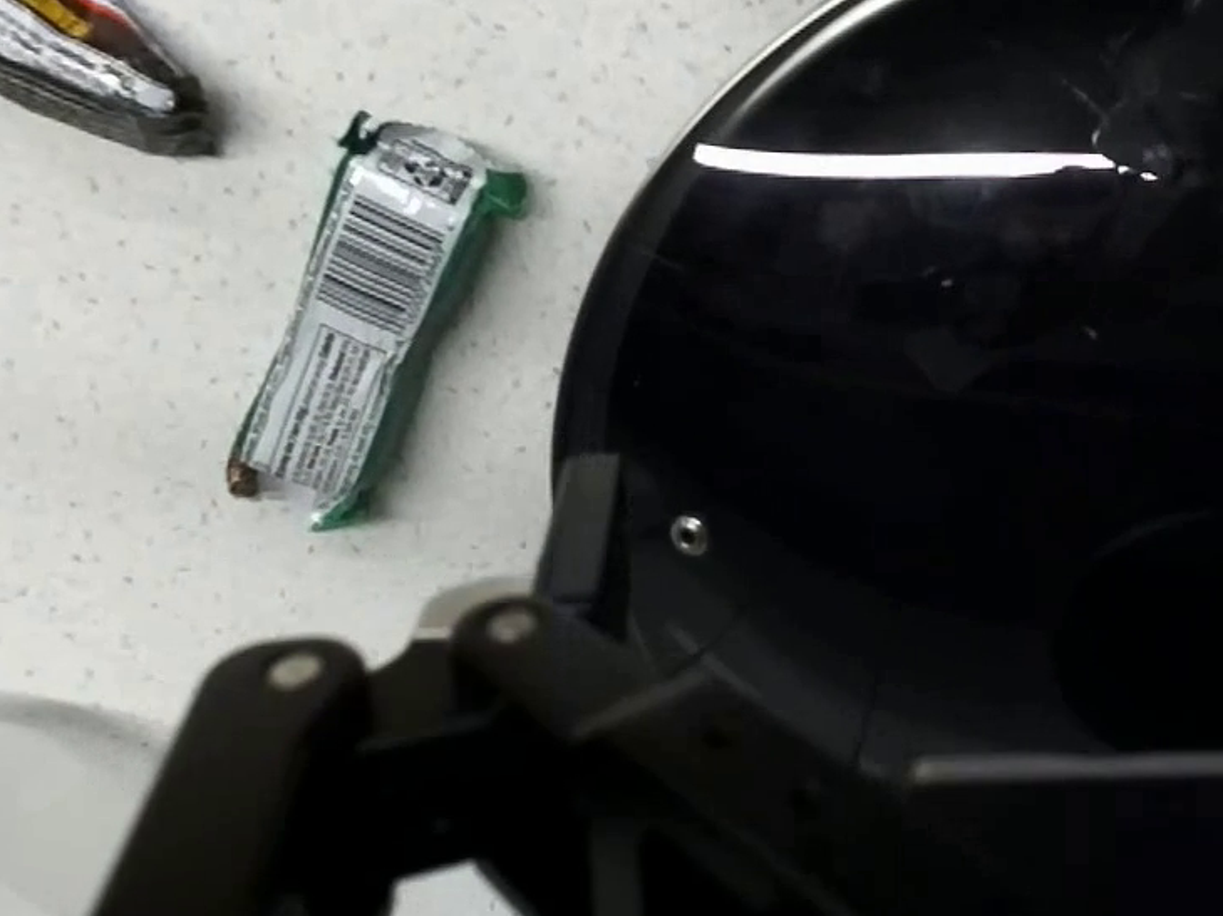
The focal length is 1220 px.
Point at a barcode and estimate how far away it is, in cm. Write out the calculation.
Location: (382, 260)
Edges: (360, 318), (399, 217)
Size in pixels = sqrt((399 - 360)^2 + (318 - 217)^2) = 108 px
Physical size: about 3.0 cm
Depth = focal length * physical size / size in pixels = 1220 * 3.0 / 108 = 33.9 cm
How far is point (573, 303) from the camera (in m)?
0.35
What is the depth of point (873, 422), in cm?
28.8
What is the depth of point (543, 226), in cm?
34.1
